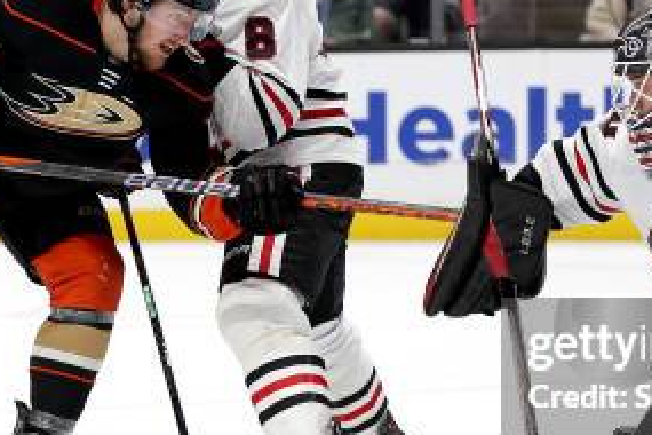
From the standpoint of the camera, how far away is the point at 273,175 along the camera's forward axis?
318 inches

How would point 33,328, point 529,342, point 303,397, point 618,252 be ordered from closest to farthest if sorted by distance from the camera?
point 303,397, point 529,342, point 33,328, point 618,252

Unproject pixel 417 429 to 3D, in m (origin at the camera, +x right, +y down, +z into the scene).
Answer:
(0.19, 0.45, 10.62)

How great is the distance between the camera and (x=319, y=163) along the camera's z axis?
8907 mm

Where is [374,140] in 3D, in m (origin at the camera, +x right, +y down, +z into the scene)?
(0.18, -0.28, 18.26)

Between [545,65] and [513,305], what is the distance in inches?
406

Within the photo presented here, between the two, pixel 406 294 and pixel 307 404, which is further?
pixel 406 294

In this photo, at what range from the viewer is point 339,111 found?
9.00m

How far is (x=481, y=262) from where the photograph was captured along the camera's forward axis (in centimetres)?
767

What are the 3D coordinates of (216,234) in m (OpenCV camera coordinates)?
(-0.18, 0.03, 8.42)

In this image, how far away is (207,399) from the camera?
11512 mm

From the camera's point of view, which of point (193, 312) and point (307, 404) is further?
point (193, 312)

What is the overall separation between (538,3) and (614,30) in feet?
1.25

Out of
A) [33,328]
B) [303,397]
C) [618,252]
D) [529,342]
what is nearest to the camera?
[303,397]

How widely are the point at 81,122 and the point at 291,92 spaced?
0.39m

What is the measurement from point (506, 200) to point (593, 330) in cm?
280

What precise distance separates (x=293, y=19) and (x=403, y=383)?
10.9 feet

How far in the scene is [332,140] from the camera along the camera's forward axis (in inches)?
352

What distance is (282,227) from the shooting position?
8.13 metres

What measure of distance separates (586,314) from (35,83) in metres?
3.74

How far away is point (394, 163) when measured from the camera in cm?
1825

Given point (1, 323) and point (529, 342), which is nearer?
point (529, 342)

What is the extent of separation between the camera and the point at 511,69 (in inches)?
715
